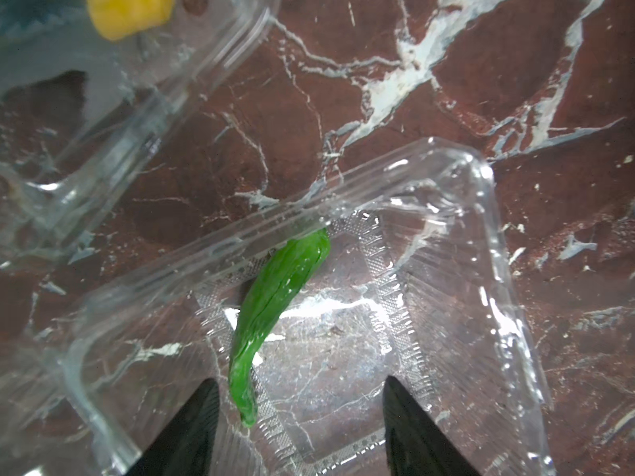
Please estimate the fingertips' distance from the pepper seen at (293, 263). In cm, please. 4.5 cm
